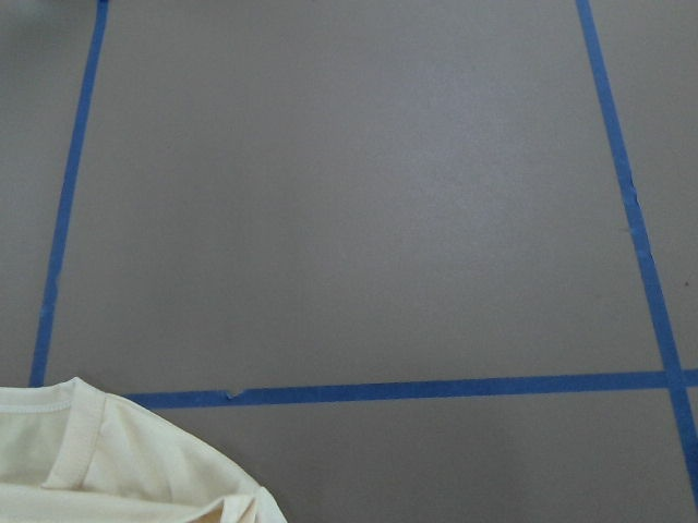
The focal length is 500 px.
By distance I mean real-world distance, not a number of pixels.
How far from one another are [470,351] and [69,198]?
0.306 meters

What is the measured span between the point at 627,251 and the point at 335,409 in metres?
0.212

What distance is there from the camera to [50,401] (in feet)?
1.011

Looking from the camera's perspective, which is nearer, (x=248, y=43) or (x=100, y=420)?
(x=100, y=420)

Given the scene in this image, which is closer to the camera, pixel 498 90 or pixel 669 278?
pixel 669 278

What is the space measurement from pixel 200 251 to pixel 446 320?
173mm

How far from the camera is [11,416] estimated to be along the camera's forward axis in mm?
306

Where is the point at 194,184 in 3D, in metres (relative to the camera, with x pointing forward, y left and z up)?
(0.369, 0.114, 0.055)

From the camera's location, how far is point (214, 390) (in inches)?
12.38

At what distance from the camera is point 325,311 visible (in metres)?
0.327

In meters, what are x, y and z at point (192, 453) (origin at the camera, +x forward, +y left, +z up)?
(0.297, 0.093, -0.115)

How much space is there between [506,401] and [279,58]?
30.6 cm

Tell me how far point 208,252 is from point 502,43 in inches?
10.77

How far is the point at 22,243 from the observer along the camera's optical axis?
1.191 feet

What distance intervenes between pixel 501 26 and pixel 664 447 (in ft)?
1.039

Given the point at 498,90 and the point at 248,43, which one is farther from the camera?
the point at 248,43

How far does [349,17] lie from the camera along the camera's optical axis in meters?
0.413

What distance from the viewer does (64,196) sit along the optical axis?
14.73 inches

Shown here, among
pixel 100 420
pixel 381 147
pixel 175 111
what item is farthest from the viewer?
pixel 175 111

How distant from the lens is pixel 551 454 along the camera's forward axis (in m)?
0.287

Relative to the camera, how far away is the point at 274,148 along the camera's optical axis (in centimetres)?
37.4

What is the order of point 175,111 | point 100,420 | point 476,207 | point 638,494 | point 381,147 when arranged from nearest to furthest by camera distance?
1. point 638,494
2. point 100,420
3. point 476,207
4. point 381,147
5. point 175,111

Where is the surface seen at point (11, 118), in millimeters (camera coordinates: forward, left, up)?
(405, 273, 114)
